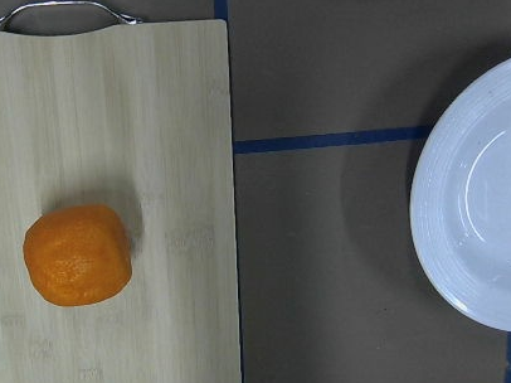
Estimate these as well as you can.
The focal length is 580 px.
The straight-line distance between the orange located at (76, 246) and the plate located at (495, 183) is 332 millimetres.
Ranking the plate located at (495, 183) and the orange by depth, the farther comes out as the plate.
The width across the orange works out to 71 millimetres.
